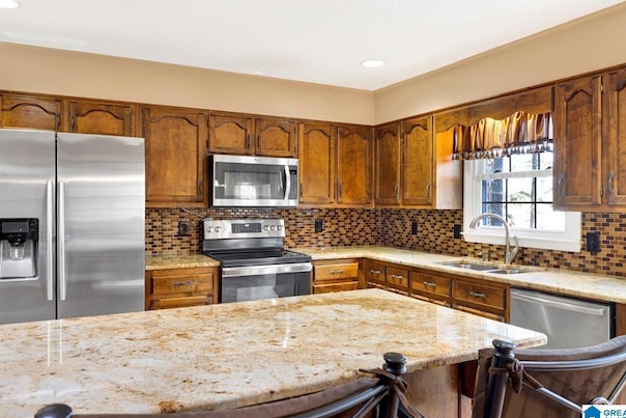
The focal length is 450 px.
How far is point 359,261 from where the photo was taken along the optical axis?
401cm

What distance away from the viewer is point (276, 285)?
3589 millimetres

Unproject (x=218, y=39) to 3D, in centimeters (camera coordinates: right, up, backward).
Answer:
(-64, 115, -307)

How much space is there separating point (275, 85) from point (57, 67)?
1703mm

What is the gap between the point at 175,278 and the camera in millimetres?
3291

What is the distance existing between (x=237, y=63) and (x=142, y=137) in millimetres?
955

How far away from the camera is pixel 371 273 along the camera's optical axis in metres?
3.94

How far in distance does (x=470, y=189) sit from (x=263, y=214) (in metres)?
1.85

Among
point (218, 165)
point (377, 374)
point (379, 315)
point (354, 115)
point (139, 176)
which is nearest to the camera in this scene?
point (377, 374)

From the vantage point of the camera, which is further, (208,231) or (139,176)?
(208,231)

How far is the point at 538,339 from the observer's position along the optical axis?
1401 millimetres

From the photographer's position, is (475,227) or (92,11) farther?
(475,227)

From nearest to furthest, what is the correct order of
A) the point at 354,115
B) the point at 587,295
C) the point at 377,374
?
1. the point at 377,374
2. the point at 587,295
3. the point at 354,115

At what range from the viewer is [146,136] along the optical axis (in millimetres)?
3563

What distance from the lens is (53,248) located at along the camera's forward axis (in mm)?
2792

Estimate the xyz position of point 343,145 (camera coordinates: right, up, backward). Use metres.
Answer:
(0.30, 0.61, -4.38)

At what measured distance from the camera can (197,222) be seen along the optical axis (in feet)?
13.0

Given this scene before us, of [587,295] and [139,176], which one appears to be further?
[139,176]

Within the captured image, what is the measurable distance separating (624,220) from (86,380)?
2885 mm

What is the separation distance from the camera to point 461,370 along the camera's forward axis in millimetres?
1360

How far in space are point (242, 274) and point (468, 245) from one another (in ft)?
6.24

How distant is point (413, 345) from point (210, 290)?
7.76ft

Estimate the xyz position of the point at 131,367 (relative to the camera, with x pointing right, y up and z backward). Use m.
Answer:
(-0.45, -0.40, -1.13)
